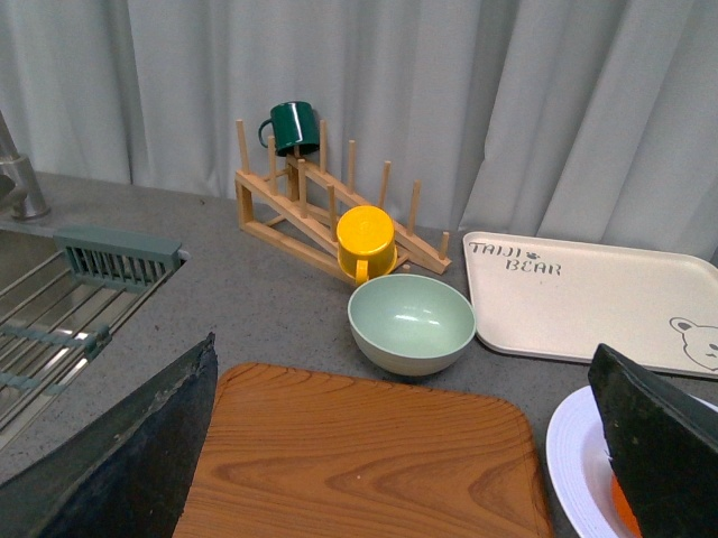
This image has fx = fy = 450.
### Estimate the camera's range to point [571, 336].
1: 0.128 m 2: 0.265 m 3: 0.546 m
3

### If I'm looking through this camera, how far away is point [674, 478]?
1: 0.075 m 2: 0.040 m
1

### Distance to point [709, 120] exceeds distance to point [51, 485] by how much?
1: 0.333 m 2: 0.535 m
2

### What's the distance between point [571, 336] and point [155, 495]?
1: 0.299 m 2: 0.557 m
2

